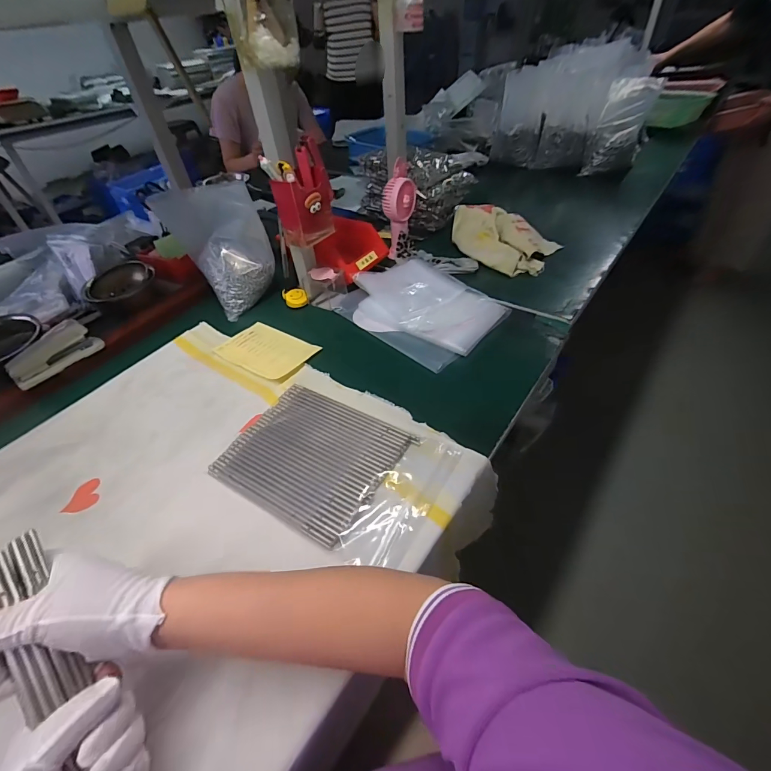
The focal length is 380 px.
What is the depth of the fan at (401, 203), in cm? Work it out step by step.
Endpoints: (403, 158), (394, 261)
Real span ≈ 20.6 cm
Apparent span = √((403 − 394)² + (261 − 158)²) = 103 px
Distance from the camera = focal length × real span ÷ apparent span = 380 × 20.6 ÷ 103 = 76.0 cm
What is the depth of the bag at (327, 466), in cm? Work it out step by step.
Endpoints: (228, 445), (368, 532)
Real span ≈ 19.6 cm
Apparent span = √((368 − 228)² + (532 − 445)²) = 165 px
Distance from the camera = focal length × real span ÷ apparent span = 380 × 19.6 ÷ 165 = 45.1 cm
